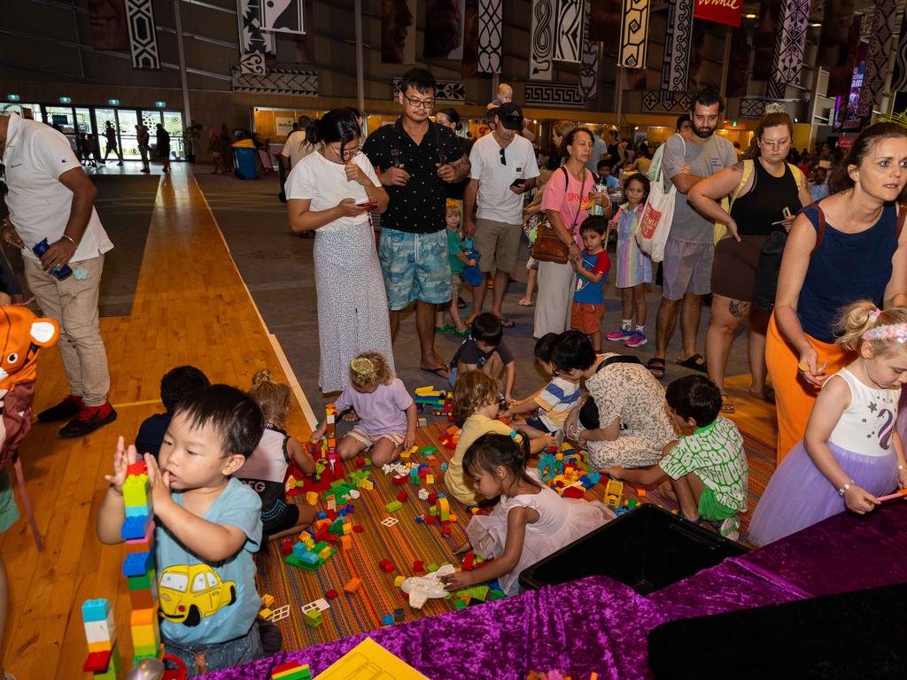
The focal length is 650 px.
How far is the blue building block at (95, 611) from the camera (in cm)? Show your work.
Endpoints: (81, 610), (112, 610)
Real size ≈ 5.8 cm
Size in the image = 112 − 81 = 31 px
Depth = focal length × real size ÷ size in the image = 650 × 5.8 ÷ 31 = 121.6 cm
